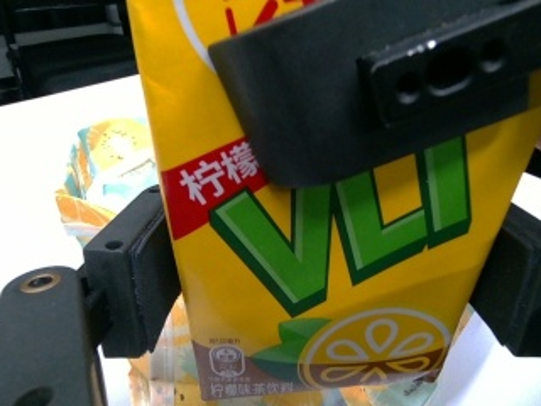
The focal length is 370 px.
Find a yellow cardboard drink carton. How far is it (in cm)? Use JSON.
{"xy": [328, 269], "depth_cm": 7.3}
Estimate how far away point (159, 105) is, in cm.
5.1
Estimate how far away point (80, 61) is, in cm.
107.3
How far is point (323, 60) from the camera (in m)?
0.045
